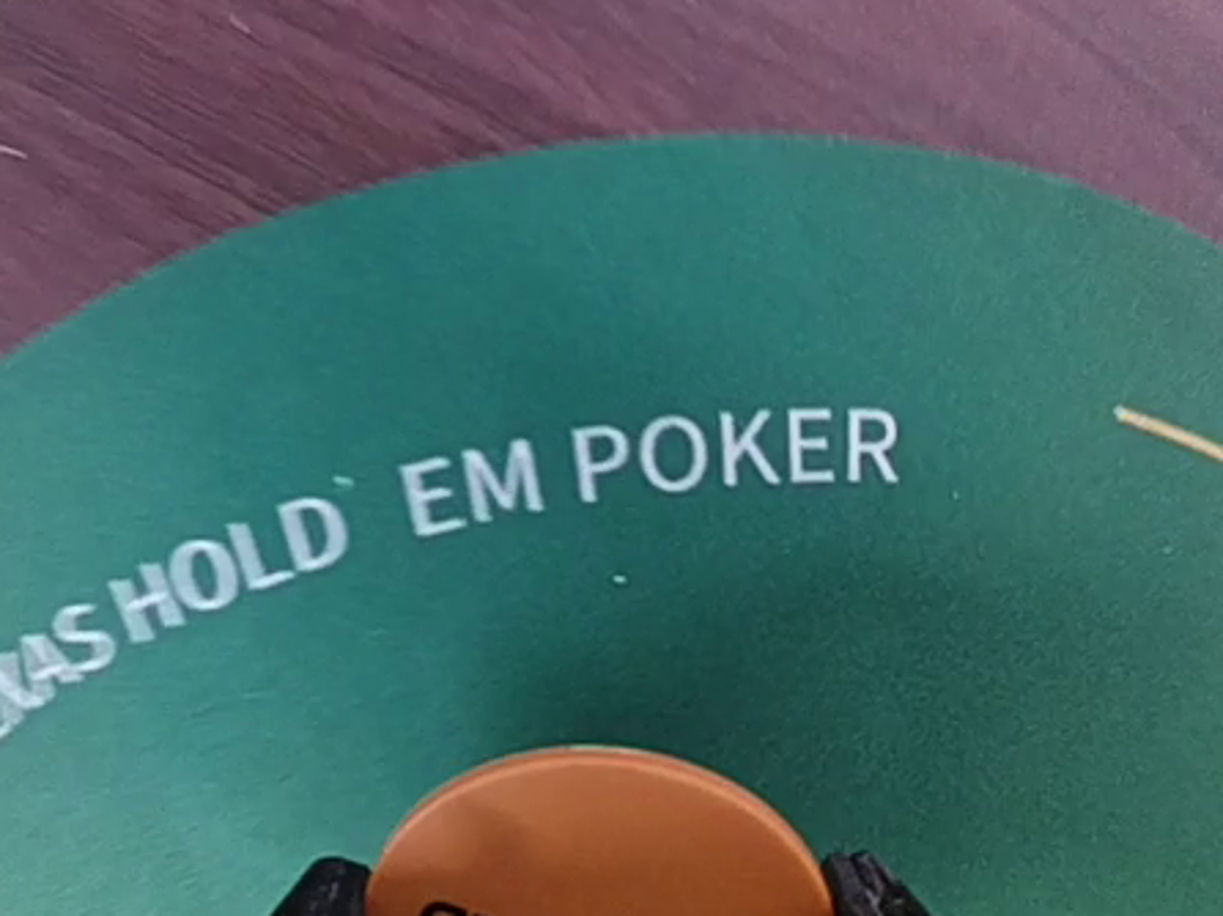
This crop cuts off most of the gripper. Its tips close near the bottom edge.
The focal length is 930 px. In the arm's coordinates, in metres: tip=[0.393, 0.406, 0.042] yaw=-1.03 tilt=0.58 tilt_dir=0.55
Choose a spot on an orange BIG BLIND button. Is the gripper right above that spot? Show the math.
Orange BIG BLIND button: pixel (585, 909)
Going straight down, the gripper lands at: (598, 907)
Error right in the image ≈ -0.002 m
Error up in the image ≈ 0.005 m
Image right, in the arm's axes = (cos(yaw), sin(yaw)) = (cos(-1.03), sin(-1.03)) = (0.515, -0.857)
Image up, in the arm's axes = (-sin(yaw), cos(yaw)) = (0.857, 0.515)
Move = error right × image right + error up × image up = -0.002 × (0.515, -0.857) + 0.005 × (0.857, 0.515) = (0.003, 0.004) m
Goal = tip + move = (0.393, 0.406) + (0.003, 0.004) = (0.396, 0.410) m
Length of the move = √(0.003² + 0.004²) = 0.005 m
Lined up (within 0.02 m)? 0.005 < 0.02, so yes
